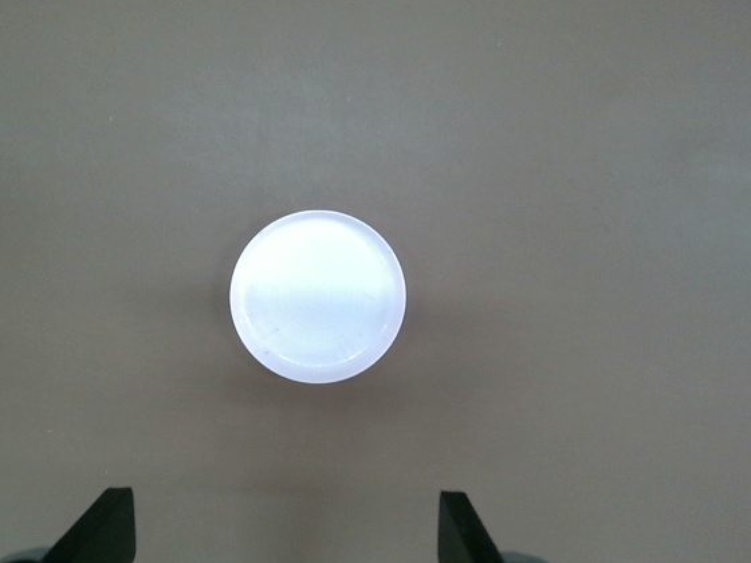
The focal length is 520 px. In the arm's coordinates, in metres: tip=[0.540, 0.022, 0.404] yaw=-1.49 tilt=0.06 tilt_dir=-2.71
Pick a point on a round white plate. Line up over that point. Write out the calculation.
Round white plate: at (317, 288)
Spot straight below the gripper: (303, 304)
Error right in the picture ≈ 0.014 m
Error up in the picture ≈ 0.017 m
Picture right, in the arm's axes = (cos(yaw), sin(yaw)) = (cos(-1.49), sin(-1.49)) = (0.081, -0.997)
Picture up, in the arm's axes = (-sin(yaw), cos(yaw)) = (0.997, 0.081)
Move = error right × picture right + error up × picture up = 0.014 × (0.081, -0.997) + 0.017 × (0.997, 0.081) = (0.018, -0.013) m
Target = tip + move = (0.540, 0.022) + (0.018, -0.013) = (0.558, 0.009) m
Distance to move = √(0.018² + (-0.013)²) = 0.022 m
Lined up before the move (within 0.02 m)? 0.022 ≥ 0.02, so no
